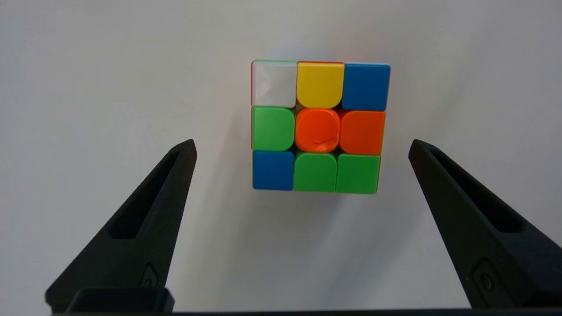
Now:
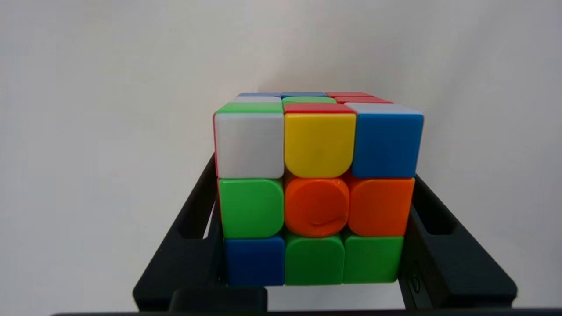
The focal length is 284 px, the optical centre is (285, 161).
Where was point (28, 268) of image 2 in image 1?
[40, 223]
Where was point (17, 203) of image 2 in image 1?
[35, 160]
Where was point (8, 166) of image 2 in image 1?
[29, 124]
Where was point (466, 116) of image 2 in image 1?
[450, 94]
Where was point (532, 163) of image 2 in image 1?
[510, 142]
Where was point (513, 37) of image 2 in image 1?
[493, 22]
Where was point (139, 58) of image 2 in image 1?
[154, 28]
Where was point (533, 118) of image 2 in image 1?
[511, 99]
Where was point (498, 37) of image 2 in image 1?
[480, 21]
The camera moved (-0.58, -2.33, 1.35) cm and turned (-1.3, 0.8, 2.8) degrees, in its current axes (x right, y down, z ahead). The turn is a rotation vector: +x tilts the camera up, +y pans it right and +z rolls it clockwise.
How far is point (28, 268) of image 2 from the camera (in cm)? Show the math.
In image 1: (40, 223)
Lens distortion: small
With the camera's turn undone = (40, 223) rotated by (1.3, -0.8, -2.8) degrees = (38, 229)
Parallax in y = 229 - 268 = -39 px
Pixels from centre = 229 - 161 = 68 px
Depth = (focal length * move down - pixels from centre * move ahead) / parallax = (284 * (-2.33) - 68 * 1.35) / (-39) = (-661.72 - 91.8) / (-39) = -753.52 / (-39) = 19.3 cm
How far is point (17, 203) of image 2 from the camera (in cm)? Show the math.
In image 1: (35, 160)
Lens distortion: small
With the camera's turn undone = (35, 160) rotated by (1.3, -0.8, -2.8) degrees = (28, 166)
Parallax in y = 166 - 203 = -37 px
Pixels from centre = 166 - 161 = 5 px
Depth = (focal length * move down - pixels from centre * move ahead) / parallax = (284 * (-2.33) - 5 * 1.35) / (-37) = (-661.72 - 6.75) / (-37) = -668.47 / (-37) = 18.1 cm
